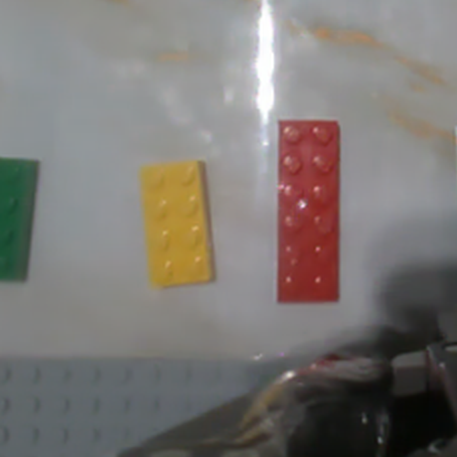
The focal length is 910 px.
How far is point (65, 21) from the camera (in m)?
0.25
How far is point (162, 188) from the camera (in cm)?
24.4
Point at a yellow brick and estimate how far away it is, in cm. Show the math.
Position in the image: (174, 186)
Endpoints: (171, 164), (181, 283)
Apparent span = √((181 - 171)² + (283 - 164)²) = 119 px
Physical span ≈ 3.2 cm
Depth = focal length · physical span / apparent span = 910 · 3.2 / 119 = 24.5 cm
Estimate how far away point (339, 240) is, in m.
0.25
